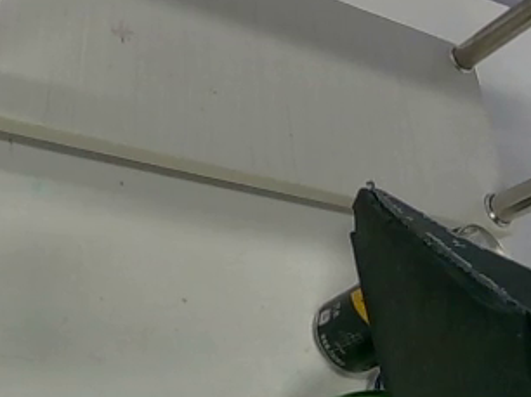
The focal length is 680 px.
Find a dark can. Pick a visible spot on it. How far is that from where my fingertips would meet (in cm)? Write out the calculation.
Where the fingertips would meet: pixel (157, 199), depth ≈ 14.9 cm
Dark can: pixel (344, 338), depth ≈ 48.3 cm
Forward = object depth − fingertip depth = 48.3 − 14.9 = 33.4 cm
Right of the fingertips ≈ 12.0 cm
Down from the fingertips ≈ 14.0 cm
Distance = √(forward² + right² + down²) = √(33.4² + 12.0² + 14.0²) = 38.2 cm
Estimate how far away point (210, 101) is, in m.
0.485
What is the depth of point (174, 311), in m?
0.469
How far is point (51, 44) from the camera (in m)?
0.445
